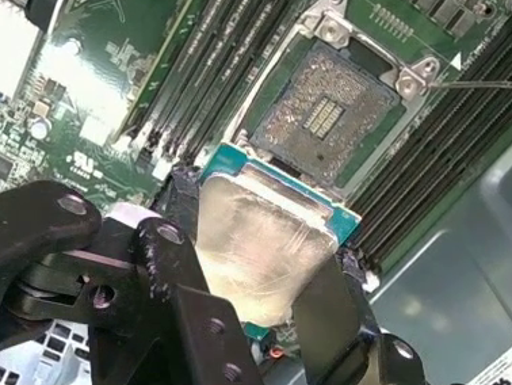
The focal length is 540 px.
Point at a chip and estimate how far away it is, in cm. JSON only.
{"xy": [331, 105], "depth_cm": 26.4}
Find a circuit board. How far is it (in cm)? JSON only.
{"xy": [96, 75], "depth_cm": 26.1}
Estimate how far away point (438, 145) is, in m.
0.273
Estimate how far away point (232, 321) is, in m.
0.089
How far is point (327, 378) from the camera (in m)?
0.130
